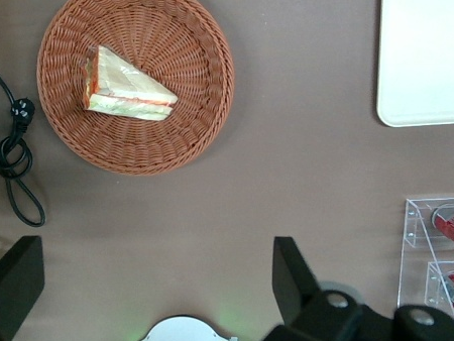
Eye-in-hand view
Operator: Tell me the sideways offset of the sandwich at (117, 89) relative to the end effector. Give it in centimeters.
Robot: left 8.2 centimeters
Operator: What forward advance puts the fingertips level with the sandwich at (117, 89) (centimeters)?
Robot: around 36.5 centimeters
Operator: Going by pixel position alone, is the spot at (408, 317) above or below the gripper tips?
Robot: below
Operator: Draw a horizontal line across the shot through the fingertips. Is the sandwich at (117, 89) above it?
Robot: yes
